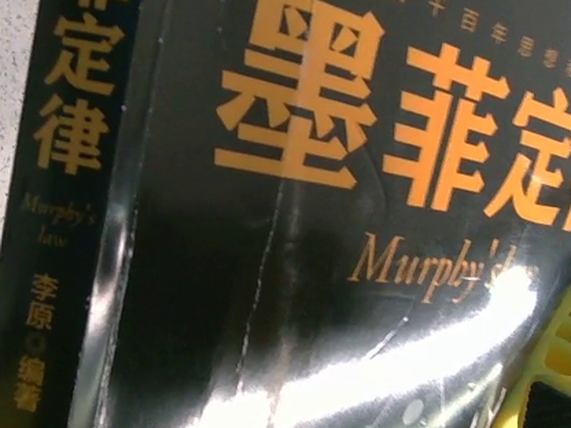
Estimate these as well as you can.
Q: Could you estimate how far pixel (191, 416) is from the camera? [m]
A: About 0.073m
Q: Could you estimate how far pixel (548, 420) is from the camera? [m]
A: About 0.089m
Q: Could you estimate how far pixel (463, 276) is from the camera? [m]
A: About 0.103m
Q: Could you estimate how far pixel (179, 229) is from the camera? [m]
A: About 0.063m
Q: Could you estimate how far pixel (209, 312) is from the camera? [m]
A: About 0.069m
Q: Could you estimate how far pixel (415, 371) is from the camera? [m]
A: About 0.104m
